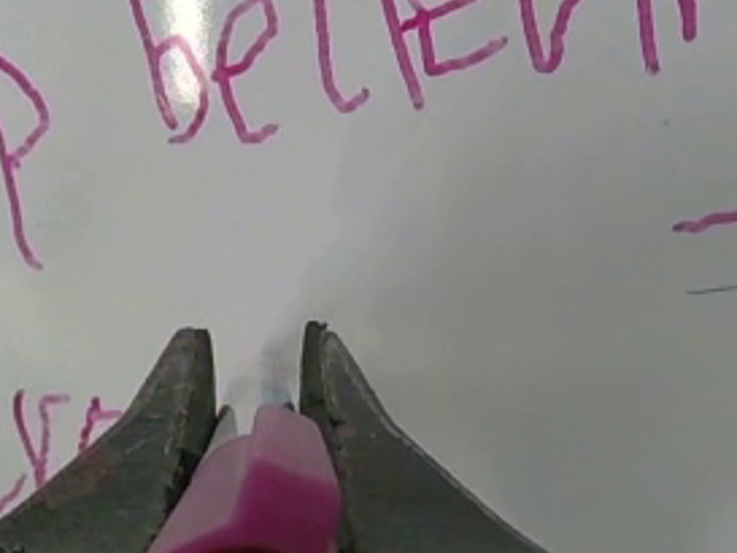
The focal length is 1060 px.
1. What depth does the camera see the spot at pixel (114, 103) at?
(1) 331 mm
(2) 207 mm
2
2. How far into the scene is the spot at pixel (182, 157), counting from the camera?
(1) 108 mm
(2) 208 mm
2
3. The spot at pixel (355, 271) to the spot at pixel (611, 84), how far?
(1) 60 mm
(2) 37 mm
1
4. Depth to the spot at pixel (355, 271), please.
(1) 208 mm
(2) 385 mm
1
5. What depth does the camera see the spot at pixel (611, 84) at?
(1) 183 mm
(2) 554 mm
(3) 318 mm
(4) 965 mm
1
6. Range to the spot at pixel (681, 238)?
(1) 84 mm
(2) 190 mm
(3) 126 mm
2
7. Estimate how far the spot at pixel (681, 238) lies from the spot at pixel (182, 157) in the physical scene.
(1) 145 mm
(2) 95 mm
2
